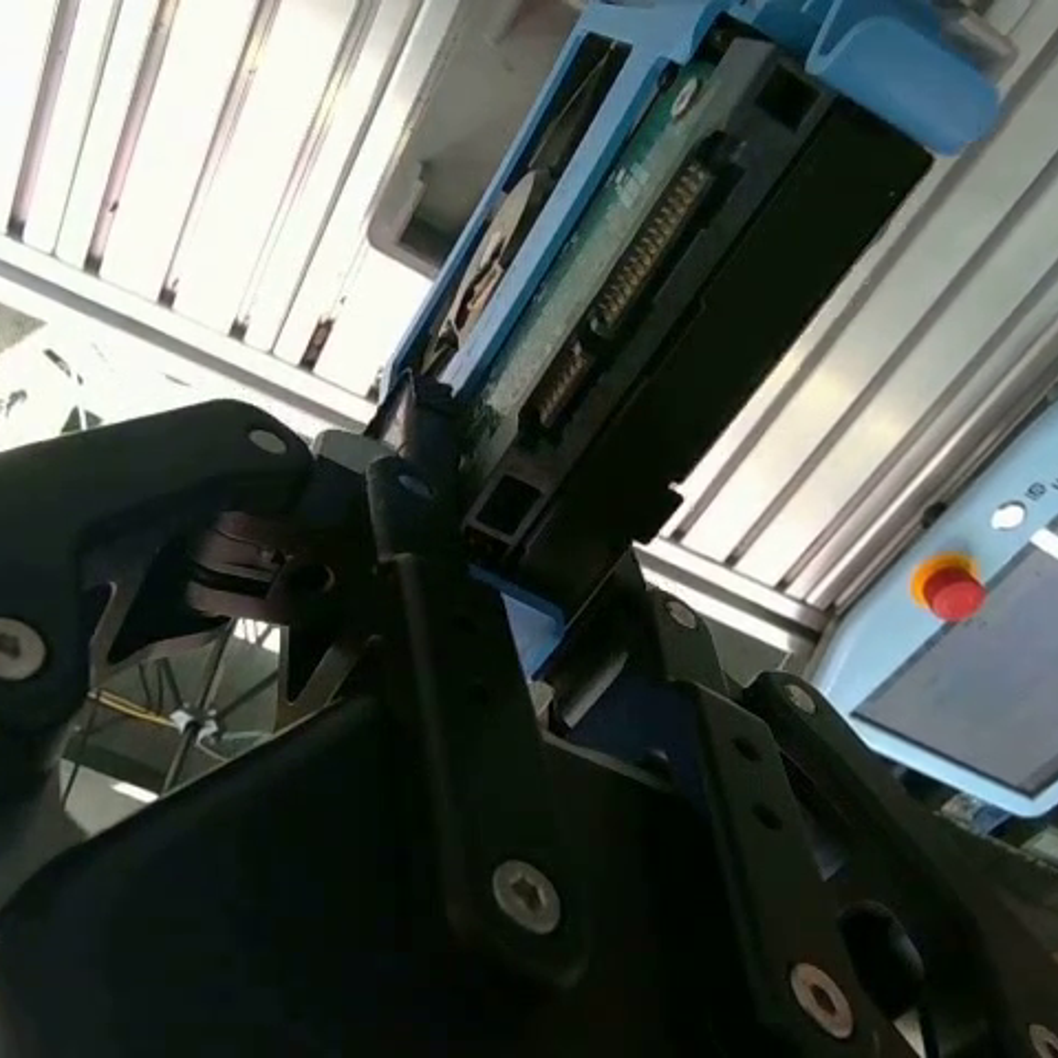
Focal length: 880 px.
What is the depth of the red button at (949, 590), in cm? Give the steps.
Actual size ≈ 3.1 cm
Edge pixels: (932, 573), (972, 613)
Size in pixels = √((972 − 932)² + (613 − 573)²) = 57 px
Distance from the camera = focal length × actual size ÷ size in pixels = 880 × 3.1 ÷ 57 = 47.9 cm
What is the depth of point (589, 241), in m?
0.128
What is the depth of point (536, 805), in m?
0.074
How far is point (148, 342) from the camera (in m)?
0.468
